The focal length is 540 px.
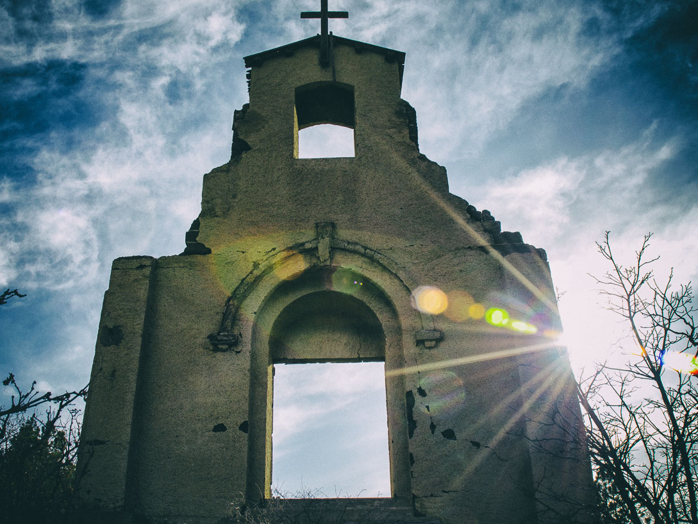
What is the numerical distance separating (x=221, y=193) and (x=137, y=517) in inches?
156

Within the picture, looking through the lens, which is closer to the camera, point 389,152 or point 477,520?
point 477,520

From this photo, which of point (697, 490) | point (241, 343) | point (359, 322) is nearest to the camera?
point (697, 490)

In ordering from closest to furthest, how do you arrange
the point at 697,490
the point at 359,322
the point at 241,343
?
the point at 697,490 < the point at 241,343 < the point at 359,322

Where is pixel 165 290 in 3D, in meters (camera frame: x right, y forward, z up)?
(-2.21, 6.45, -0.34)

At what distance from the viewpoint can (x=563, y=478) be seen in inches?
209

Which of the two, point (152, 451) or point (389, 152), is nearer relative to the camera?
point (152, 451)

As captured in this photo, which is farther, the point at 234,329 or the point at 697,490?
the point at 234,329

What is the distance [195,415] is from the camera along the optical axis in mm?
5784

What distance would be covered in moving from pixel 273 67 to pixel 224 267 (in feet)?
12.4

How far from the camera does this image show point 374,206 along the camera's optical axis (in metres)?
7.07

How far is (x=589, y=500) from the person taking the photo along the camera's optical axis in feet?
17.1

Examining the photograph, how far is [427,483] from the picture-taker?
18.2 ft

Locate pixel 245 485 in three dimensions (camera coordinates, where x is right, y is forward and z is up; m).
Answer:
(-1.05, 5.53, -2.27)

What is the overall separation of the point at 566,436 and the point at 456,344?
1.40m

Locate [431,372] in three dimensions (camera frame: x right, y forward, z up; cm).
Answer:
(90, 606, -122)

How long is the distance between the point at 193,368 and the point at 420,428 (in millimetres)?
2561

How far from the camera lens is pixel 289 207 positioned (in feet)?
23.1

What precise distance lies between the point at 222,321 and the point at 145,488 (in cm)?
189

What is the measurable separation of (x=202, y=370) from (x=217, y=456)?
949mm

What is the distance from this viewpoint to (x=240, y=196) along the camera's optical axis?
7196 mm

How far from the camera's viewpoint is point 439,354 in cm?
613

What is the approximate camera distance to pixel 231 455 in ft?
18.4
